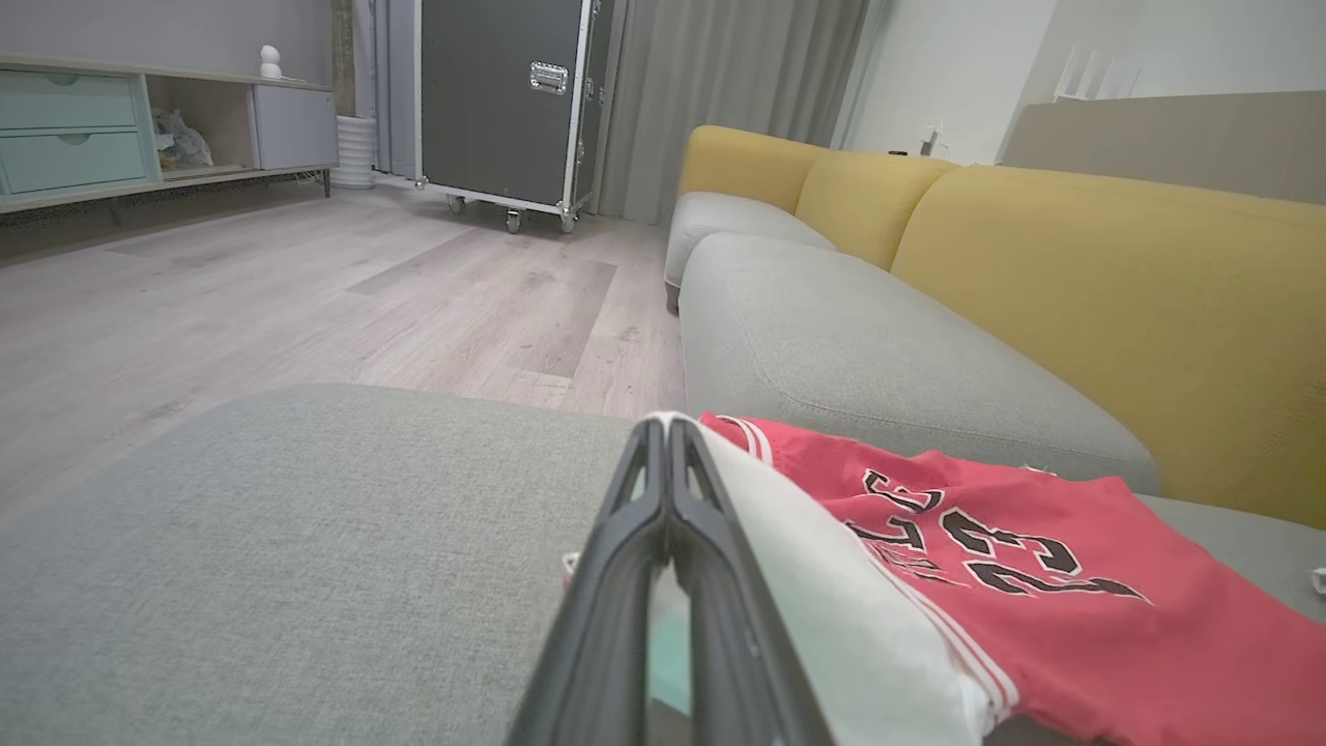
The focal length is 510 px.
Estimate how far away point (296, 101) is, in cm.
202.3
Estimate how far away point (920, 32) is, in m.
2.250
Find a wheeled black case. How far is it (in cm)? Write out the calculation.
Position in the image: (508, 97)
Opposite edges: (420, 114), (586, 116)
Size in pixels = sqrt((586 - 420)**2 + (116 - 114)**2) = 166 px
Actual size ~ 73.2 cm
Distance from the camera = focal length * actual size / size in pixels = 510 * 73.2 / 166 = 224.9 cm
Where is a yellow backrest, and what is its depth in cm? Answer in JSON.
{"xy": [1089, 290], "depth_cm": 82.9}
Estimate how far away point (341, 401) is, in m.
0.353
